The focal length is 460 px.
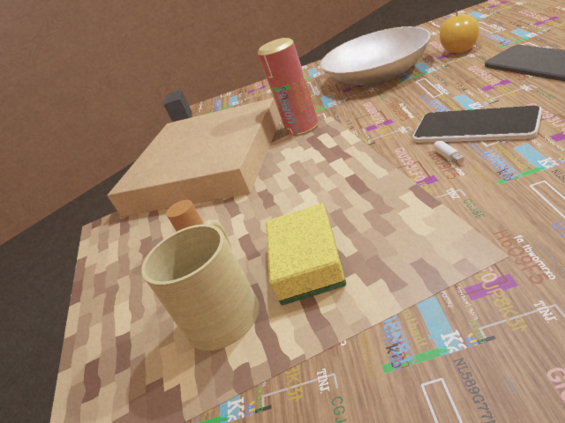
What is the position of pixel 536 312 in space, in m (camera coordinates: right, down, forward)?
(0.185, 0.074, 0.326)

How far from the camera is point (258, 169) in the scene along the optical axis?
2.114 feet

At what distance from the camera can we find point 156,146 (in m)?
0.746

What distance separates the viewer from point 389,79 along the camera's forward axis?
0.764 m

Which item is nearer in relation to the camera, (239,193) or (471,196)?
(471,196)

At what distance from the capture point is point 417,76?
29.08 inches

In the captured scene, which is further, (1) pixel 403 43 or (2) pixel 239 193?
(1) pixel 403 43

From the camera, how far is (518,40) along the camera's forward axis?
28.37 inches

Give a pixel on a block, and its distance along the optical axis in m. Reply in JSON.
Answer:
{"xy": [177, 106], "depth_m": 0.890}

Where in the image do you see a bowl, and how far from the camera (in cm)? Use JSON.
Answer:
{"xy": [376, 55], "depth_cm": 84.4}

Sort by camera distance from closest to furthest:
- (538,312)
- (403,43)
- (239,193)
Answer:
(538,312)
(239,193)
(403,43)

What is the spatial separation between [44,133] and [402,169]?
2.494 metres

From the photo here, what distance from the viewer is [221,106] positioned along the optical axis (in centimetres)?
93.5

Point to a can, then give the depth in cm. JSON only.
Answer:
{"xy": [288, 85], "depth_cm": 65.4}

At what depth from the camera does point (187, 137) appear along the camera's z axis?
2.407 feet

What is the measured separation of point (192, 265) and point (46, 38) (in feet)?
8.210

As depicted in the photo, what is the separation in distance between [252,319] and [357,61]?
598 millimetres

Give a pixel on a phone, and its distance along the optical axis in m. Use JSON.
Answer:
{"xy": [479, 124], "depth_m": 0.541}

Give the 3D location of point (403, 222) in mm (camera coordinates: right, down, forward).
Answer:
(121, 11, 456)

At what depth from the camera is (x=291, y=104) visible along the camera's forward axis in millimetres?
669

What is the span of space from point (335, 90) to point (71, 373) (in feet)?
1.936
